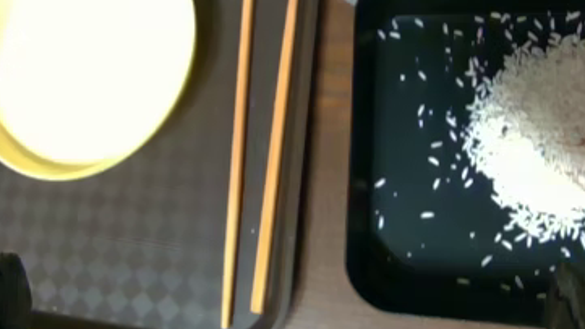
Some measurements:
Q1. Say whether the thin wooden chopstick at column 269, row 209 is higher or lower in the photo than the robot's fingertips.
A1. In the photo, the thin wooden chopstick at column 269, row 209 appears higher than the robot's fingertips.

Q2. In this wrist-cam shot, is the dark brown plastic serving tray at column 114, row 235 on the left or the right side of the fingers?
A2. Left.

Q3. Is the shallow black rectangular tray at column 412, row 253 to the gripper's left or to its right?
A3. Right.

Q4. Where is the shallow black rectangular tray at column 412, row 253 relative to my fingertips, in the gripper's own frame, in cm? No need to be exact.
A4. 7 centimetres right / 13 centimetres down / 17 centimetres forward.

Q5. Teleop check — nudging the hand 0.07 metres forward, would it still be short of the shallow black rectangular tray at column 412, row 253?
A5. Yes.

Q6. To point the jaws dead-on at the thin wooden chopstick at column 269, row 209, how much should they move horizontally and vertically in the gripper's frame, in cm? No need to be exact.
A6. 1 centimetre left / 12 centimetres down.

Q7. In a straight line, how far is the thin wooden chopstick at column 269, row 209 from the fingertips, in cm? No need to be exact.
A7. Around 22 centimetres.

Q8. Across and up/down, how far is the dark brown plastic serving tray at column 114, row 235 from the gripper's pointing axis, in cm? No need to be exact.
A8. 11 centimetres left / 15 centimetres down.

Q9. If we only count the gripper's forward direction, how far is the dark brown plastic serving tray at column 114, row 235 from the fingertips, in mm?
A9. Around 207 millimetres.

